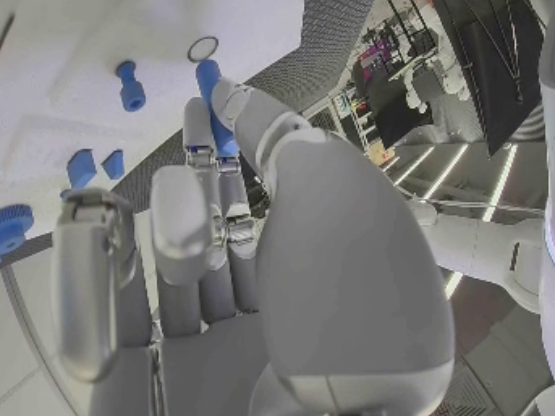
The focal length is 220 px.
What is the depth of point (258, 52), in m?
0.185
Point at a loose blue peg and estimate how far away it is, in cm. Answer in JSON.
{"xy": [130, 84], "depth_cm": 9.6}
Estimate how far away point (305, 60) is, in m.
0.281
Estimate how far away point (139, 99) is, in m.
0.099
